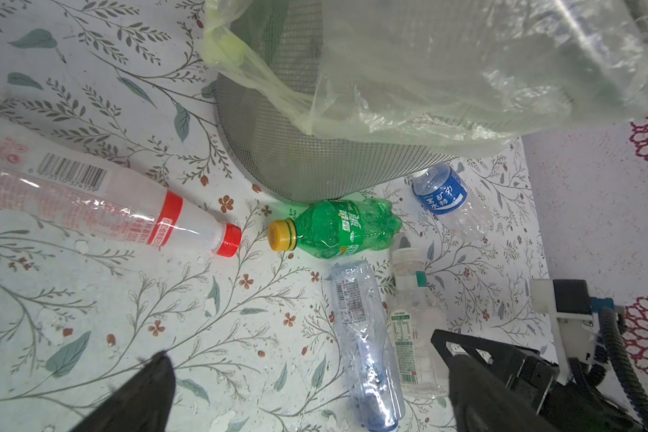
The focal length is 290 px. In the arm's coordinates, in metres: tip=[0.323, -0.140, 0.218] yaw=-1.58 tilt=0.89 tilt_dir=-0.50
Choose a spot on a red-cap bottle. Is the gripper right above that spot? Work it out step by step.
Red-cap bottle: pixel (81, 200)
Going straight down, the gripper lands at: (205, 324)
Error right in the image ~ -0.099 m
Error up in the image ~ 0.082 m
Image right, in the arm's axes = (cos(yaw), sin(yaw)) = (cos(-1.58), sin(-1.58)) = (-0.009, -1.000)
Image up, in the arm's axes = (-sin(yaw), cos(yaw)) = (1.000, -0.009)
Move = error right * image right + error up * image up = -0.099 * (-0.009, -1.000) + 0.082 * (1.000, -0.009) = (0.083, 0.098) m
Target = tip + move = (0.323, -0.140) + (0.083, 0.098) = (0.406, -0.042) m
Distance to move = sqrt(0.083**2 + 0.098**2) = 0.128 m
Lined up (within 0.02 m)? 0.128 >= 0.02, so no
